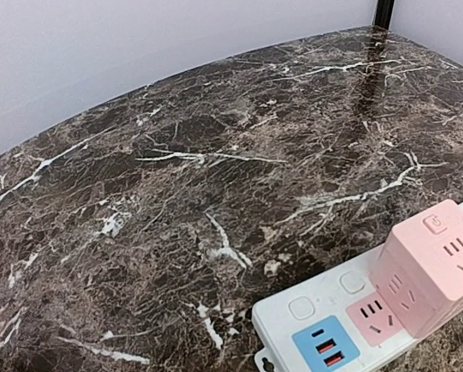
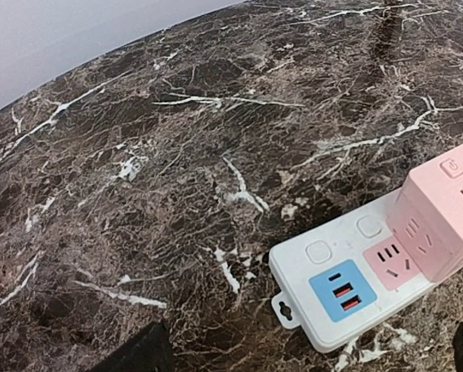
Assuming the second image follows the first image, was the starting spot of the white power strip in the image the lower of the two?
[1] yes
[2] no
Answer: 1
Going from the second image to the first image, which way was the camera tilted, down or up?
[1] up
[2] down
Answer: 1
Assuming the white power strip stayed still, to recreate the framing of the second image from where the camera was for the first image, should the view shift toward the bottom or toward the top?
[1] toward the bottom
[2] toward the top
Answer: 1
